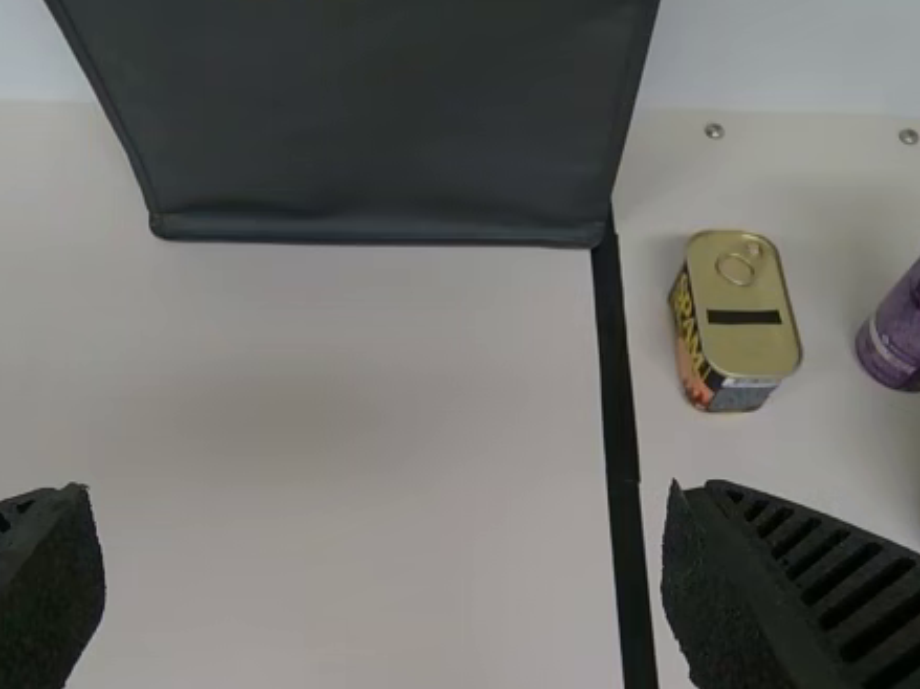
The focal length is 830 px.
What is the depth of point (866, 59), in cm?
55.5
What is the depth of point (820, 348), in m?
0.512
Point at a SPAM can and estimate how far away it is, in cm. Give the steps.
Location: (740, 348)
Opposite edges: (723, 231), (746, 410)
Size in pixels = sqrt((746 - 723)^2 + (410 - 231)^2) = 180 px
True size ≈ 10.8 cm
Depth = focal length * true size / size in pixels = 830 * 10.8 / 180 = 49.8 cm
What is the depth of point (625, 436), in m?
0.483
